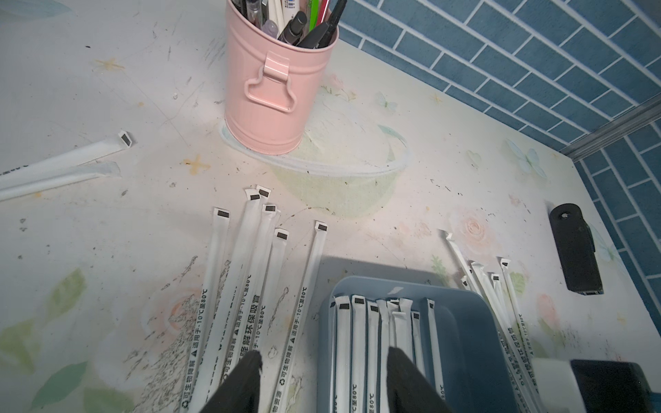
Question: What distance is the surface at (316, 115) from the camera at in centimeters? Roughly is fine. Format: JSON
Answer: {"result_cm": 32}

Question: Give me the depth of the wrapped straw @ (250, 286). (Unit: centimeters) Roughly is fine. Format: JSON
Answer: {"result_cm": 20}

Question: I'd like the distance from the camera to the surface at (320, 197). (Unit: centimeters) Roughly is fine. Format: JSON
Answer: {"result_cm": 27}

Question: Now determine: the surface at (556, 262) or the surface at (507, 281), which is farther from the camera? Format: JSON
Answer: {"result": "surface at (556, 262)"}

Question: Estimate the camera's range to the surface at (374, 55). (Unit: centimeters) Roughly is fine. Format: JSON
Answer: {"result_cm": 48}

